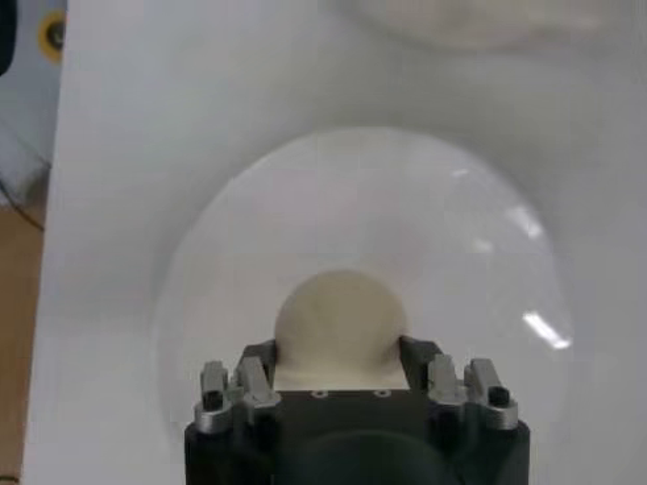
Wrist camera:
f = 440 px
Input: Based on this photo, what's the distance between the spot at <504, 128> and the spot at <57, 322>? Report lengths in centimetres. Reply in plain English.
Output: The 3D distance between the spot at <504, 128> and the spot at <57, 322> comes to 36.9 cm.
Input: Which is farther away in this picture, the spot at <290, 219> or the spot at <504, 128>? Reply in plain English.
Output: For the spot at <290, 219> versus the spot at <504, 128>, the deeper object is the spot at <504, 128>.
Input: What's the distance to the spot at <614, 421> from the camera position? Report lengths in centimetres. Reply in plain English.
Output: The range from the camera to the spot at <614, 421> is 38.9 cm.
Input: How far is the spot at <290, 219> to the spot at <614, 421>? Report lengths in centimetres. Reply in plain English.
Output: The vector from the spot at <290, 219> to the spot at <614, 421> has a length of 34.8 cm.
